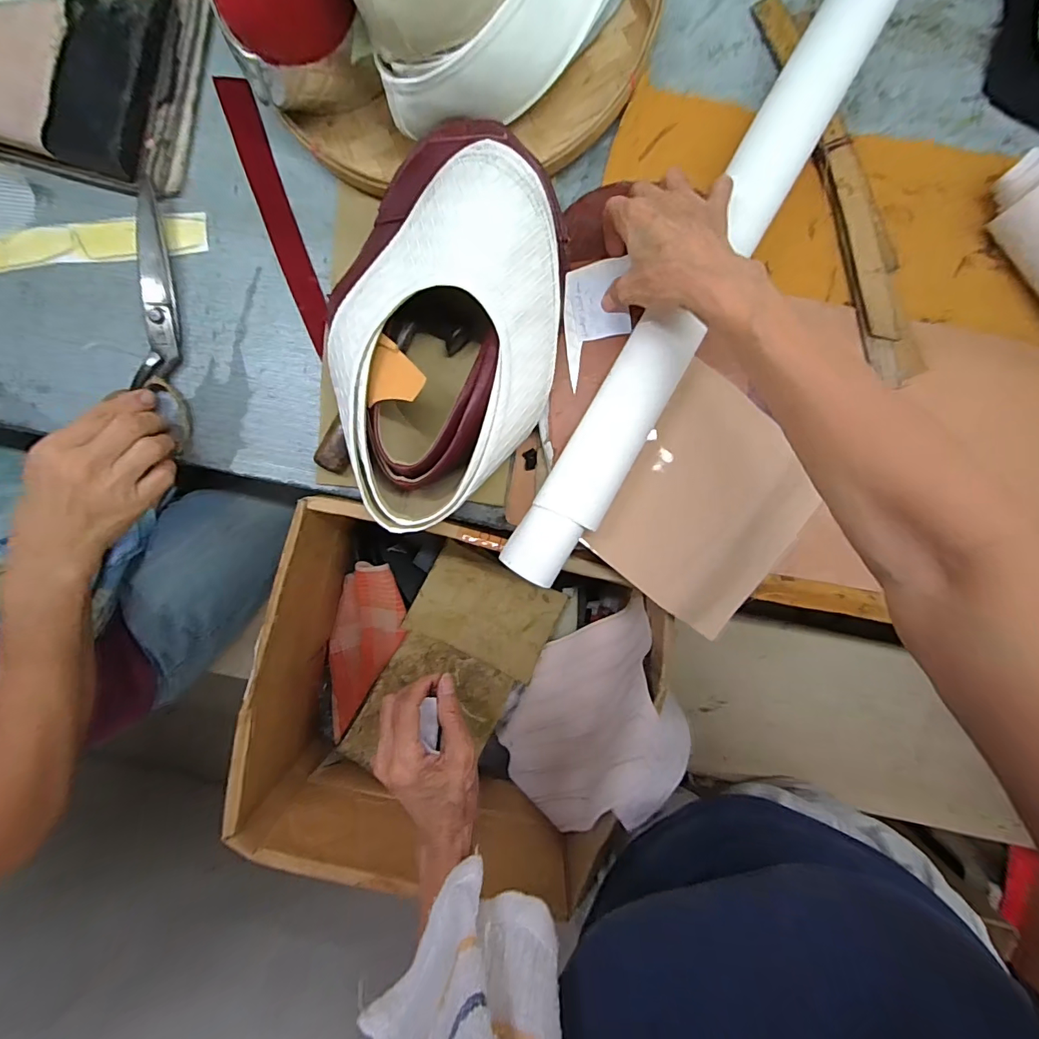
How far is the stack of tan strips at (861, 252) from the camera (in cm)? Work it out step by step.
Opposite edges: (832, 124), (900, 386)
Physical span ≈ 23.0 cm
Span in pixels = √((900 − 832)² + (386 − 124)²) = 271 px
Focal length ≈ 470 px
Depth = focal length × physical span ÷ span in pixels = 470 × 23.0 ÷ 271 = 39.9 cm
